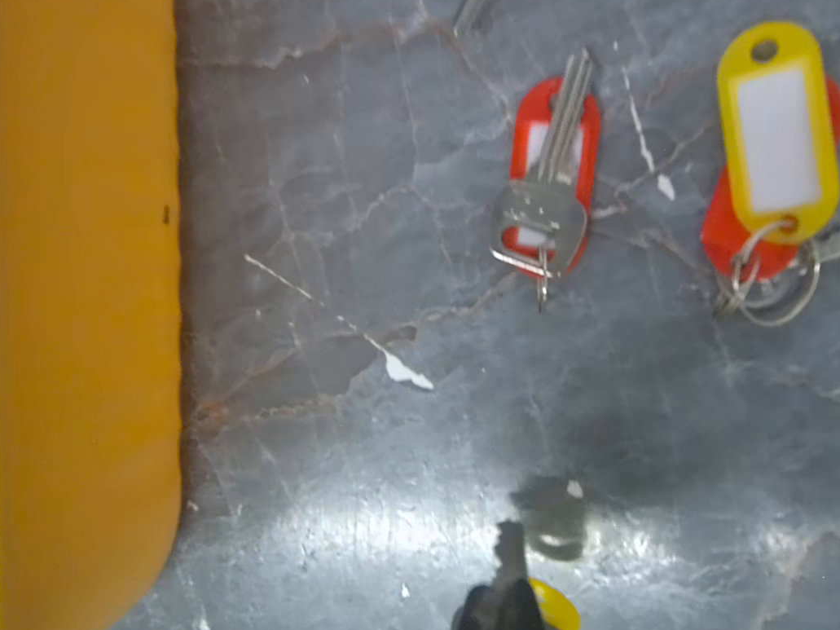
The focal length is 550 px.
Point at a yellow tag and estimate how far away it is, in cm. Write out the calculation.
Location: (779, 142)
Opposite edges: (764, 23), (792, 244)
Apparent span = √((792 − 764)² + (244 − 23)²) = 223 px
Physical span ≈ 5.0 cm
Distance from the camera = focal length × physical span / apparent span = 550 × 5.0 / 223 = 12.3 cm
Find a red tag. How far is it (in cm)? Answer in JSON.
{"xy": [724, 233], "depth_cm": 13.3}
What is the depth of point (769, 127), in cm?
12.7
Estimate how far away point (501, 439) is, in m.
0.150
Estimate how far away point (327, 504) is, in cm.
16.2
